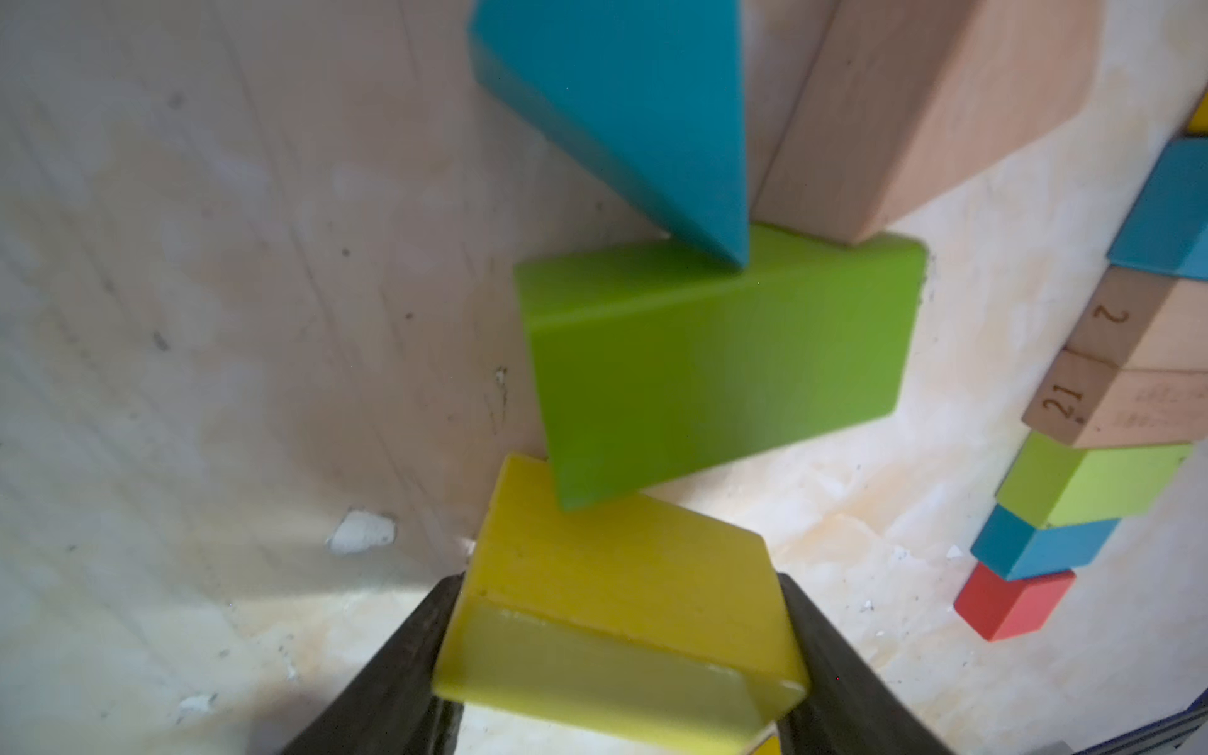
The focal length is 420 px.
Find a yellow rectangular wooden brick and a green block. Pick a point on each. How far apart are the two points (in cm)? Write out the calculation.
Yellow rectangular wooden brick: at (618, 627), depth ≈ 6.5 cm
Green block: at (698, 365), depth ≈ 5.9 cm
Difference across the image ≈ 3.9 cm
Depth difference = 6.5 − 5.9 = 0.6 cm
Straight-line distance = √(difference across the image² + depth difference²) = √(3.9² + 0.6²) = 3.9 cm
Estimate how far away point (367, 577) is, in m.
0.09
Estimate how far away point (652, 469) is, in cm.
6.4
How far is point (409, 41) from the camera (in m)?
0.06
